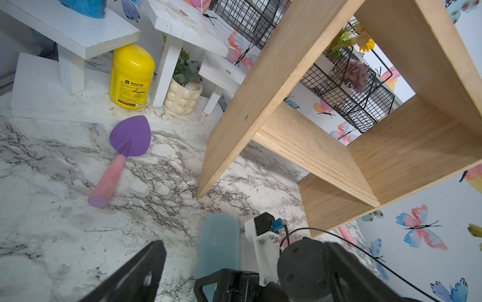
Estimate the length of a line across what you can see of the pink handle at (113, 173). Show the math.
Actual size ≈ 9.8 cm
Edge pixels: (94, 206), (125, 156)
Size in pixels = sqrt((125 - 94)^2 + (206 - 156)^2) = 59 px
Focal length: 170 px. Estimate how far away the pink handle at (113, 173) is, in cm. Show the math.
Distance = focal length * actual size / size in pixels = 170 * 9.8 / 59 = 28.2 cm
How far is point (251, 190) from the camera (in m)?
0.495
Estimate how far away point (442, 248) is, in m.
0.570
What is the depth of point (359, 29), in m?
0.363
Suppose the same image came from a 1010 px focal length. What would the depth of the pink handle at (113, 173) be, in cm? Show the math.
Distance = focal length * actual size / size in pixels = 1010 * 9.8 / 59 = 167.8 cm
